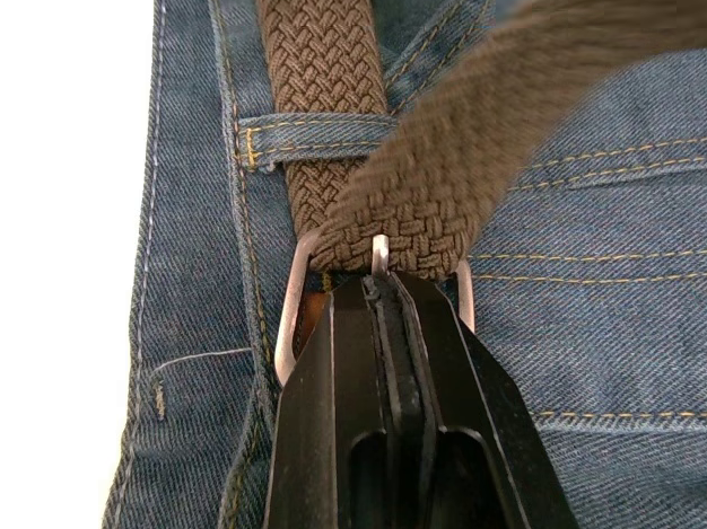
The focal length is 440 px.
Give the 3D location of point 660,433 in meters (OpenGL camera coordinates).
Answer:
(0.063, -0.035, -0.091)

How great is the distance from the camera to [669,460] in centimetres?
9.1

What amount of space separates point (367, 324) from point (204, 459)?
0.169 ft

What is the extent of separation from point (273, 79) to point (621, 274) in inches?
3.86

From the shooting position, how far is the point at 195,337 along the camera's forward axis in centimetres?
10.1

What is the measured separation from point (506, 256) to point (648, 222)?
38mm

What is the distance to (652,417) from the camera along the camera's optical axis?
91 mm

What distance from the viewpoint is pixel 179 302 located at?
0.10 meters

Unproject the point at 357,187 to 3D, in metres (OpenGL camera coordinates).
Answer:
(0.001, 0.016, -0.092)

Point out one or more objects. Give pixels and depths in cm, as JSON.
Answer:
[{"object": "silver rectangular buckle", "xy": [291, 319], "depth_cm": 8.9}]

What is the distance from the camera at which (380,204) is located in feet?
0.30

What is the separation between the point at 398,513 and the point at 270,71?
102 mm

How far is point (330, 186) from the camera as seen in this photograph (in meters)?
0.10

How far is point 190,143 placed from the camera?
0.12 meters

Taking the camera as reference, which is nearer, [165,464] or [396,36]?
[165,464]

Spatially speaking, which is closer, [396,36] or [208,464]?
[208,464]

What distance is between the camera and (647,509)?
0.09 metres
